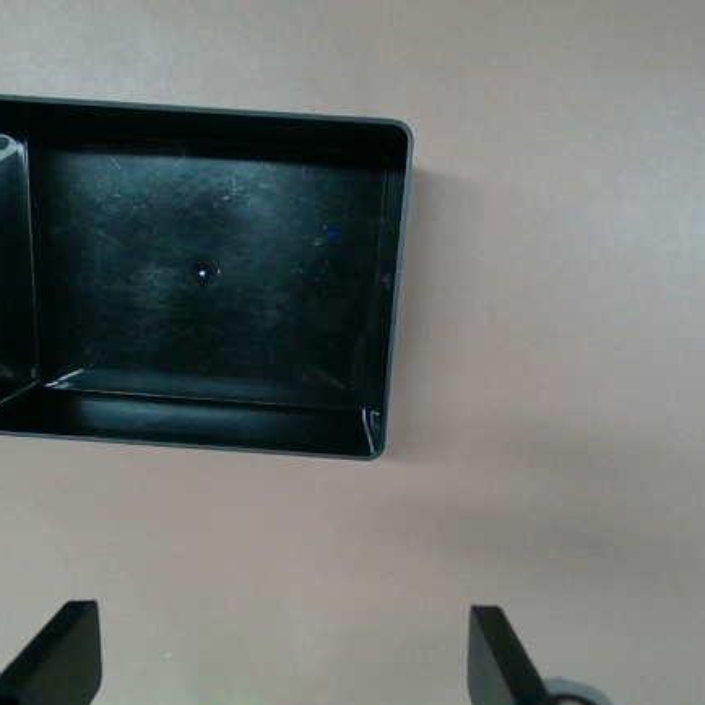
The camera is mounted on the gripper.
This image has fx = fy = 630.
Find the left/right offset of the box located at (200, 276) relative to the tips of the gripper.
Estimate: 9.8 cm to the left.
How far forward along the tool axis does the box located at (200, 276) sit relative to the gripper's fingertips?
Approximately 39.2 cm.
